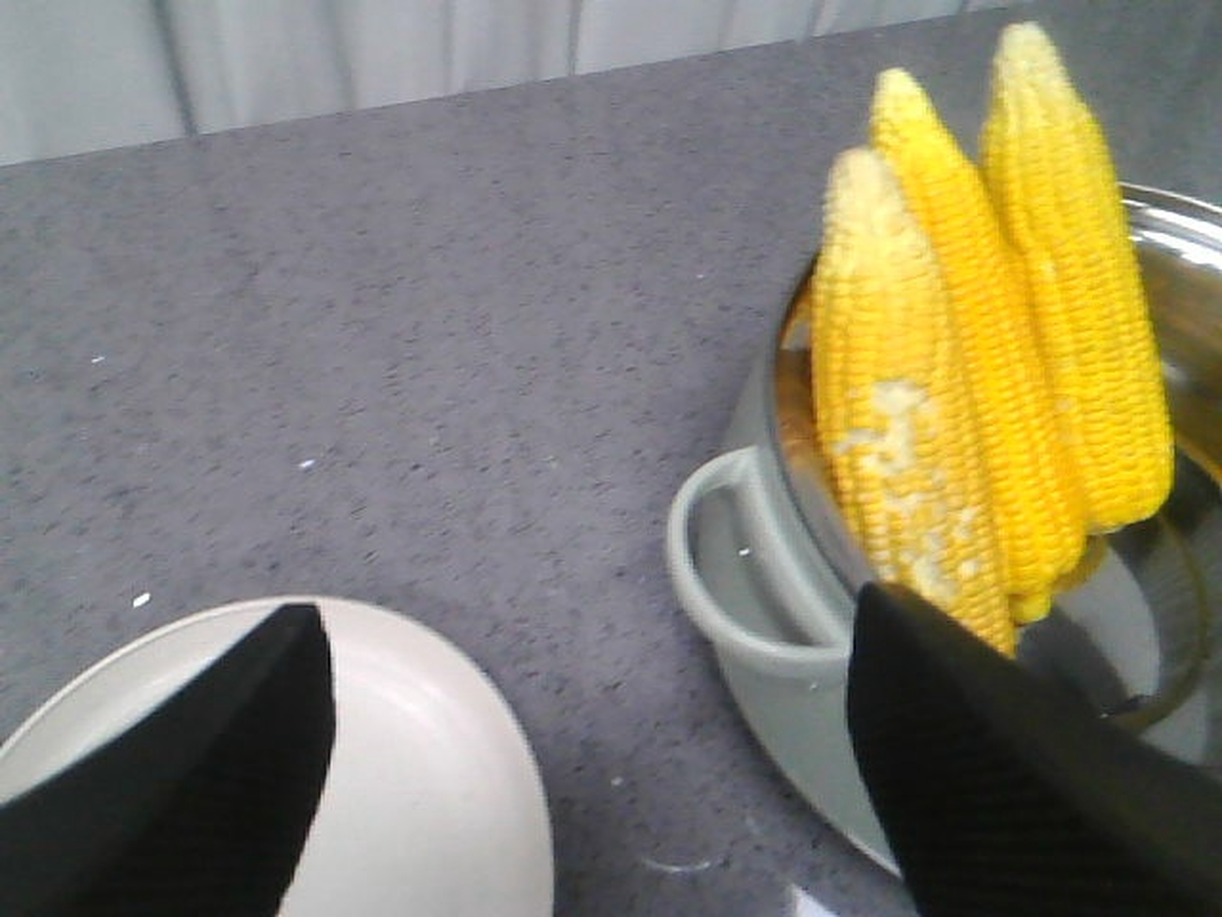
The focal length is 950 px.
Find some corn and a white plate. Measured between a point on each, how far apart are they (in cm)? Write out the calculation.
Corn: at (892, 402), depth: about 28.4 cm
White plate: at (430, 826), depth: about 33.2 cm
Offset across the image: about 20.7 cm
Depth offset = 33.2 - 28.4 = 4.8 cm
Distance = sqrt(offset across the image^2 + depth offset^2) = sqrt(20.7^2 + 4.8^2) = 21.2 cm
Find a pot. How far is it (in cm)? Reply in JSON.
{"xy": [770, 577], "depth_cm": 28.2}
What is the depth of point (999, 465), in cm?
31.5
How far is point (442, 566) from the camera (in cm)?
40.2
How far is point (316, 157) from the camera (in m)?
0.56
